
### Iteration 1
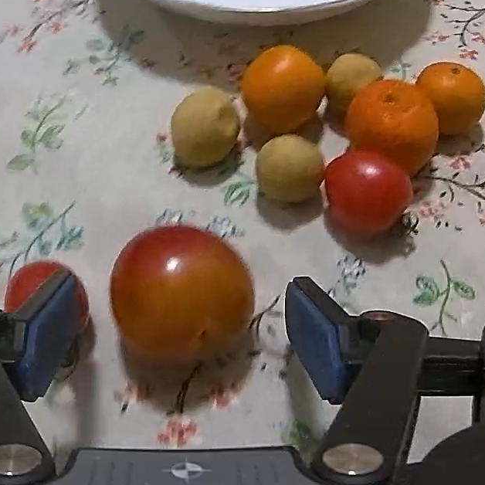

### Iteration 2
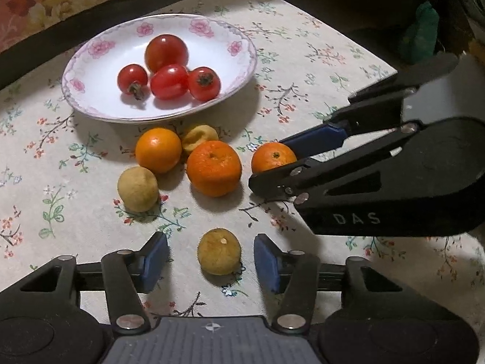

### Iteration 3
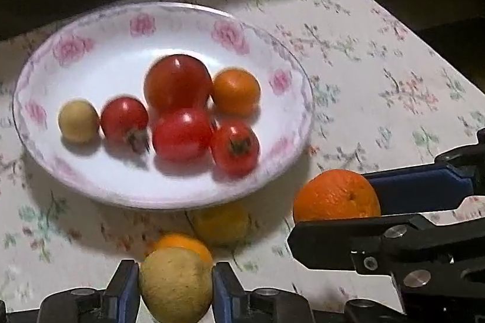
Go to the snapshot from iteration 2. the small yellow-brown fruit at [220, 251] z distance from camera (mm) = 145
